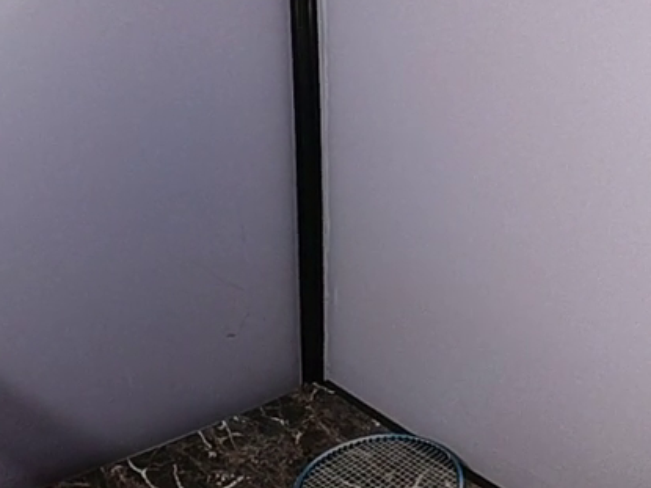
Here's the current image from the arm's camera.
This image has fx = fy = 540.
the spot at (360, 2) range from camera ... 702 mm
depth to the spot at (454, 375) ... 708 mm
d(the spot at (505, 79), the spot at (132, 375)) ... 636 mm
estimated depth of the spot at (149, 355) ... 747 mm
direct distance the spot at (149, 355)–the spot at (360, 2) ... 590 mm
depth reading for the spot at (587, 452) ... 556 mm
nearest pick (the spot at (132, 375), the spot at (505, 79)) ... the spot at (505, 79)
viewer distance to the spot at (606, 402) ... 531 mm
